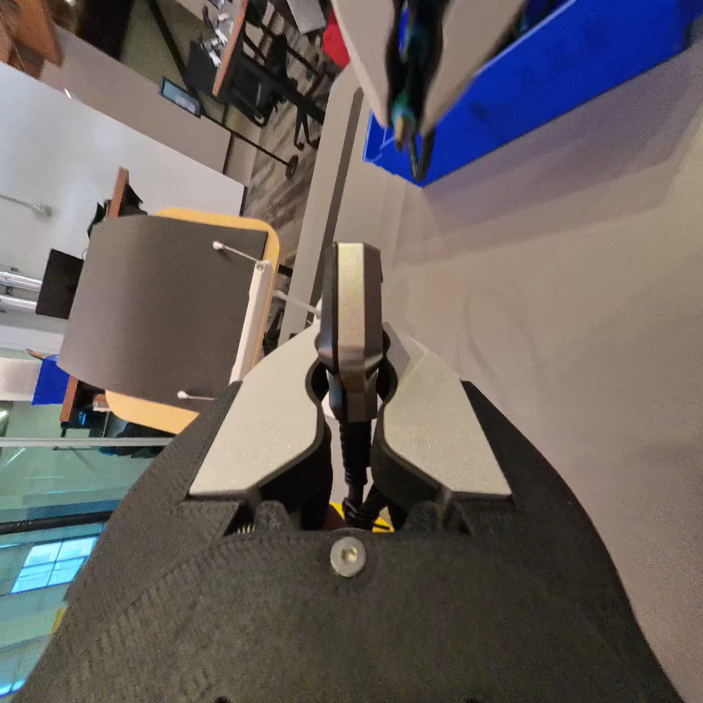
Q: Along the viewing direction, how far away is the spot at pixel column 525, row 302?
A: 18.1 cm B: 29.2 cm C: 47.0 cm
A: B: 29.2 cm
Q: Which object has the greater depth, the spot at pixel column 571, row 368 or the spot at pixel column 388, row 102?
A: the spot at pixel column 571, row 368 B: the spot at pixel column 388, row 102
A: A: the spot at pixel column 571, row 368
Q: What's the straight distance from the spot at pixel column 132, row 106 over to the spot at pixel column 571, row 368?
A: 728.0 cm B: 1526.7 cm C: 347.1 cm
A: A: 728.0 cm
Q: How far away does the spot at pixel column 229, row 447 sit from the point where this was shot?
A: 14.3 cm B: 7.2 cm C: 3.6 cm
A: B: 7.2 cm
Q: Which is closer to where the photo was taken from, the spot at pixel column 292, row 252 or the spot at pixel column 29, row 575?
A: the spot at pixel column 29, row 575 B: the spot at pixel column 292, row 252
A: B: the spot at pixel column 292, row 252
